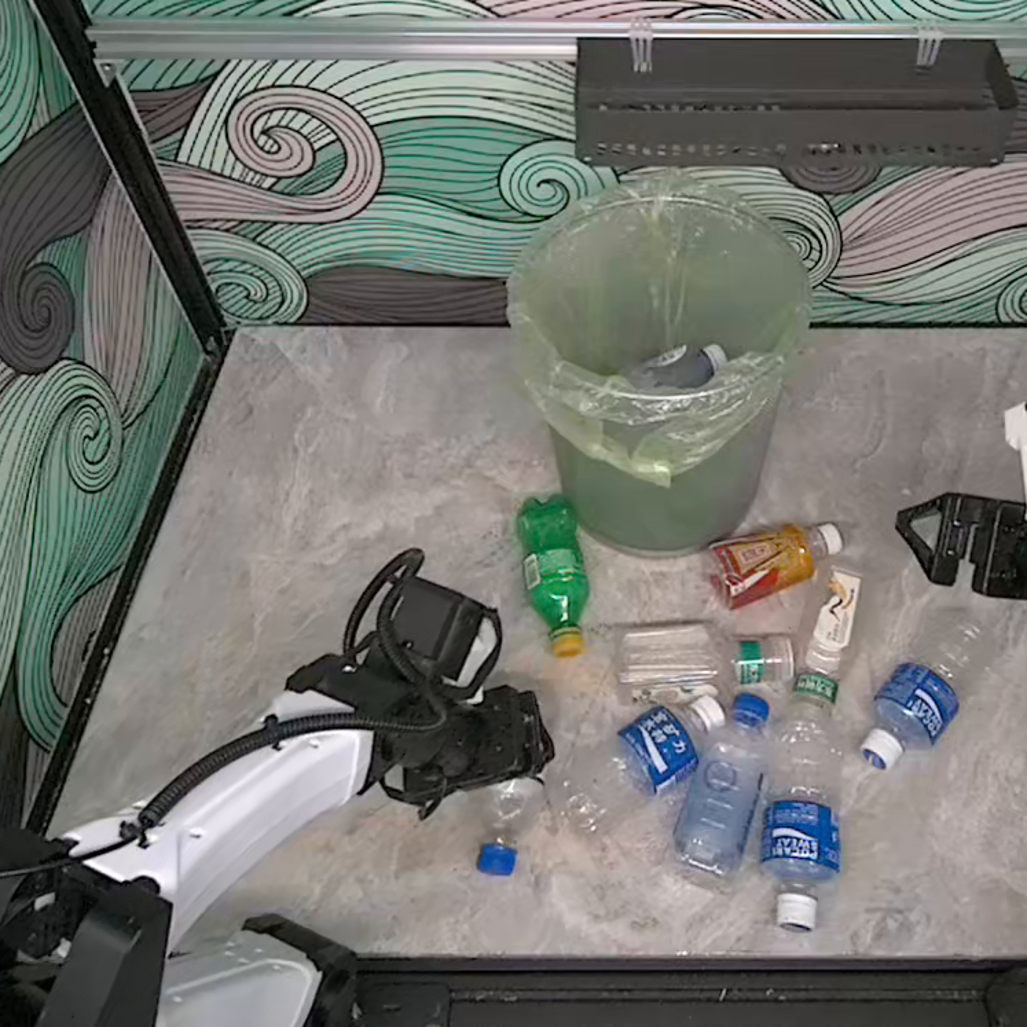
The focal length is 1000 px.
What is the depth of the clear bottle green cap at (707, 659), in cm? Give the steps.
Real size ≈ 17.6 cm
Edges: (616, 659), (798, 659)
Size in the image = 798 - 616 = 182 px
Depth = focal length × real size / size in the image = 1000 × 17.6 / 182 = 96.7 cm
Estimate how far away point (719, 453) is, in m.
0.87
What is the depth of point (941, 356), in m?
1.22
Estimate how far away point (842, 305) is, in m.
1.24
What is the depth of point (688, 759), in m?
0.84
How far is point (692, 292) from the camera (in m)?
1.03
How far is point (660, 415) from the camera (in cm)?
78.6
